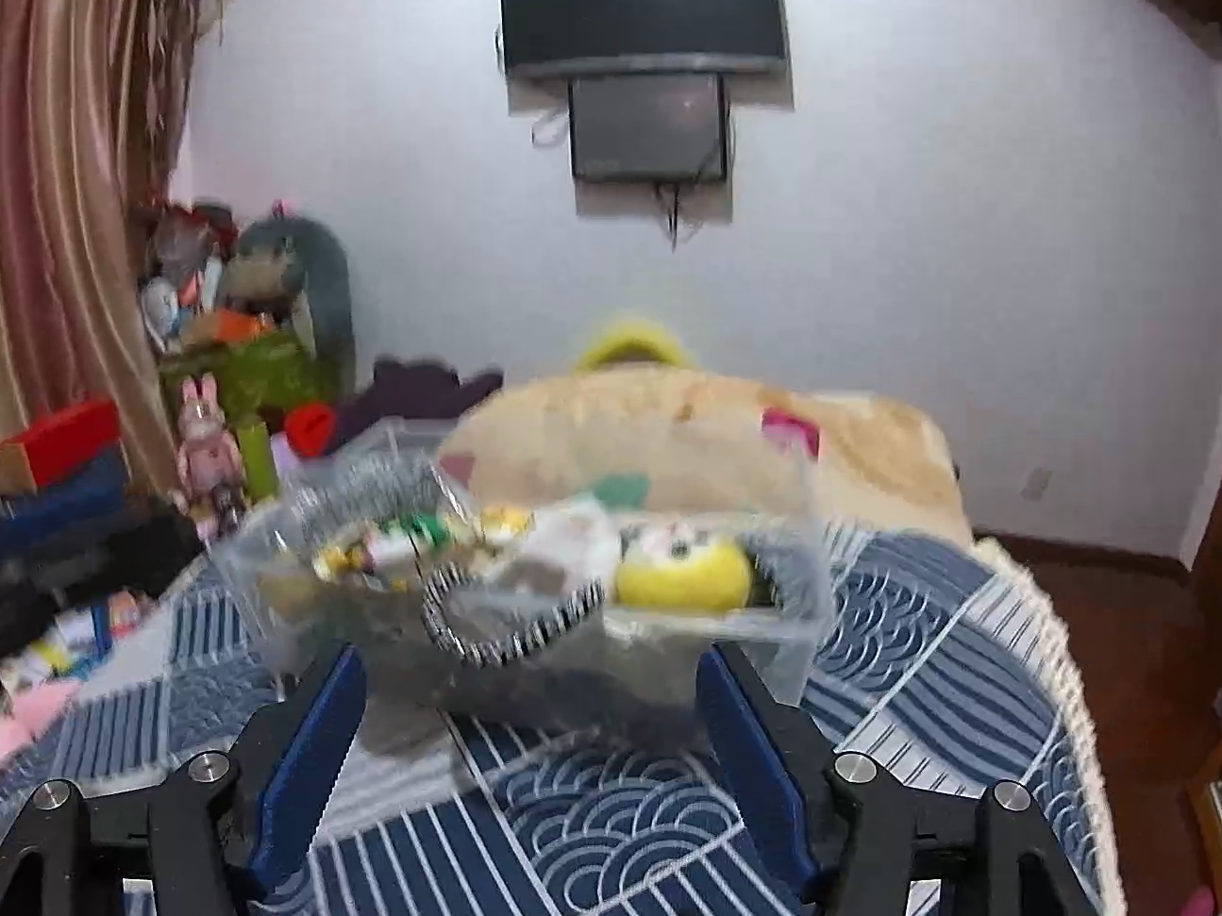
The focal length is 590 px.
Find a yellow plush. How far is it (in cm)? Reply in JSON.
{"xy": [682, 569], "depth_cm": 19.2}
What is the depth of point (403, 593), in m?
0.211
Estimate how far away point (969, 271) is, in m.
1.120
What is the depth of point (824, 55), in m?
1.001
